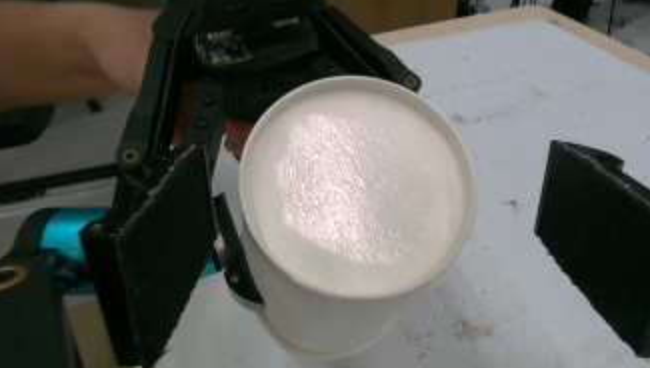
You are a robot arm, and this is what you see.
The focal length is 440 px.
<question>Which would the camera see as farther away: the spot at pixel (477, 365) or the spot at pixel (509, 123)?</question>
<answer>spot at pixel (509, 123)</answer>
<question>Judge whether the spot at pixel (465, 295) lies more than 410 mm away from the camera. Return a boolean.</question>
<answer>False</answer>
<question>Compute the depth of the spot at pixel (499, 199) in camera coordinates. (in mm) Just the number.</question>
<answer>321</answer>
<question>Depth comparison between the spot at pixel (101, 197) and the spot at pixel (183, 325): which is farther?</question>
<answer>spot at pixel (101, 197)</answer>
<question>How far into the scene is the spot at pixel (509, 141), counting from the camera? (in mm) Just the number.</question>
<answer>376</answer>
